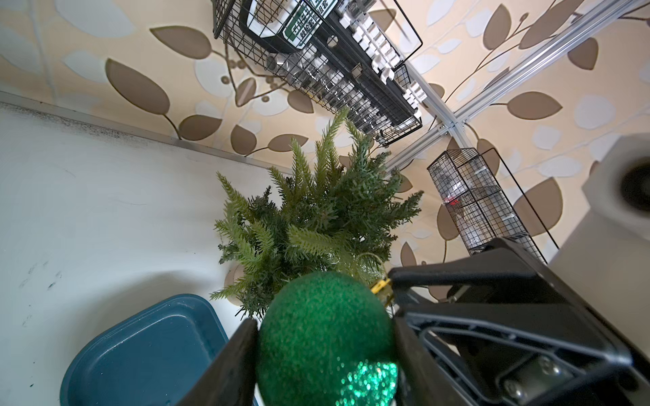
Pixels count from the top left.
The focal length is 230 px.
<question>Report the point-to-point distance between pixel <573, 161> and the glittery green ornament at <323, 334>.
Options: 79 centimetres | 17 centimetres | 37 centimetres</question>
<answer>79 centimetres</answer>
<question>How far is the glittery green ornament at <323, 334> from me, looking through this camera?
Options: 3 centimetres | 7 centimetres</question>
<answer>7 centimetres</answer>
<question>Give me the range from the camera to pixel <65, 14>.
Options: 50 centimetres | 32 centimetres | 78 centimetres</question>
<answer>32 centimetres</answer>
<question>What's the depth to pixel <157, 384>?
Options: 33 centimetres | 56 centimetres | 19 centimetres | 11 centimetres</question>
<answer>33 centimetres</answer>
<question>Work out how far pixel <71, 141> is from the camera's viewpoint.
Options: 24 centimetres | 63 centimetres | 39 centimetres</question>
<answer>39 centimetres</answer>
